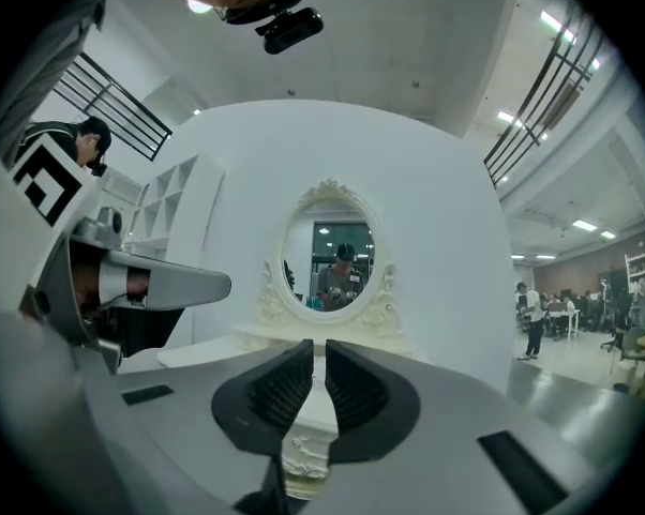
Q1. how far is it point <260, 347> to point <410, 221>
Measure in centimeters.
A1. 89 centimeters.

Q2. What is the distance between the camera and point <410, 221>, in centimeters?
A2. 72 centimeters.

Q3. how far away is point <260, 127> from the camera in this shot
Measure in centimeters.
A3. 112 centimeters.

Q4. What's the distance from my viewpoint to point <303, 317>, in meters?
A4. 0.69 meters.

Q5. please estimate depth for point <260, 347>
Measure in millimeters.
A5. 584 millimeters.

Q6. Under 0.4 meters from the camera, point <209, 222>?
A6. No.

